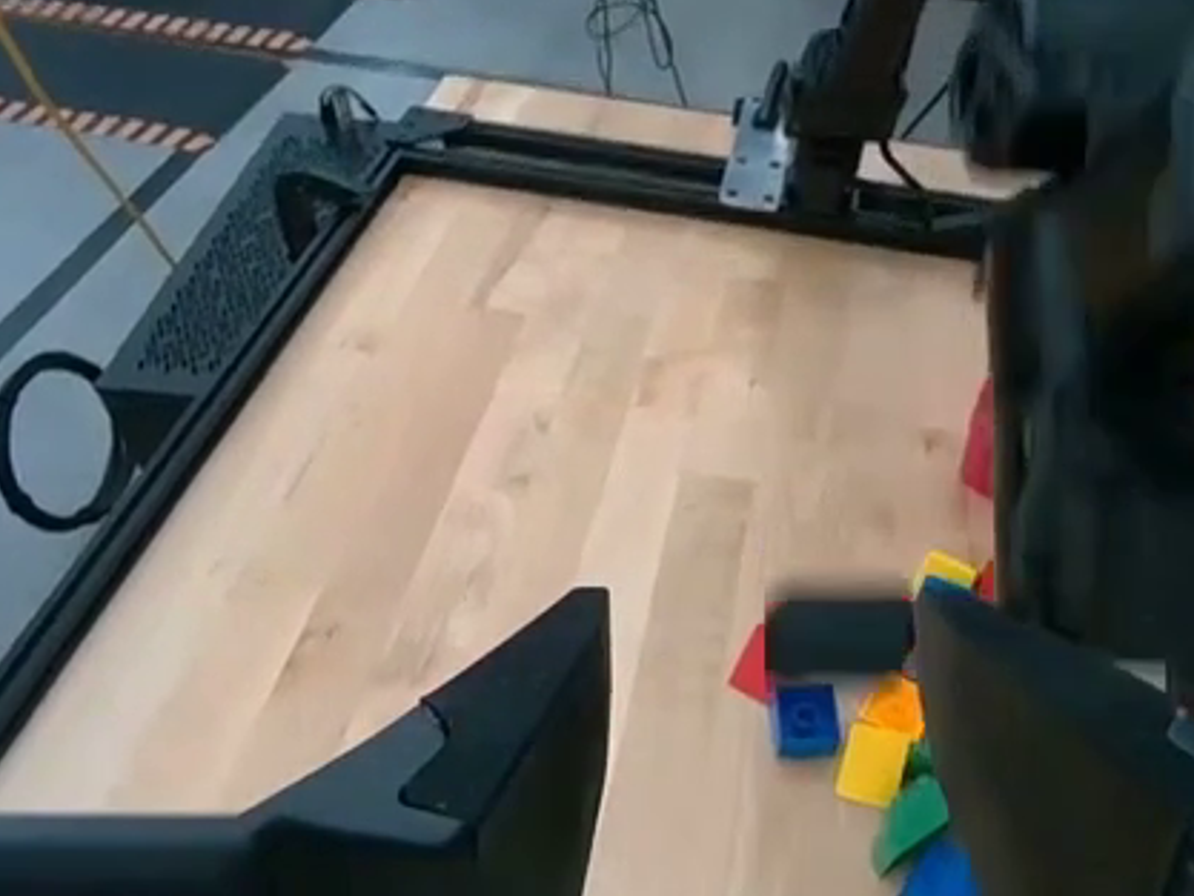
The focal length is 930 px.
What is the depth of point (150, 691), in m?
0.484
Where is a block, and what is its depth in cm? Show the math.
Pixel: (874, 762)
Endpoints: (863, 803), (881, 728)
Span in pixels = √((881 − 863)² + (803 − 728)²) = 77 px
True span ≈ 3.9 cm
Distance = focal length × true span ÷ span in pixels = 930 × 3.9 ÷ 77 = 47.1 cm
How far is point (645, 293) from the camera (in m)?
0.724
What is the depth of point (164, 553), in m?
0.540
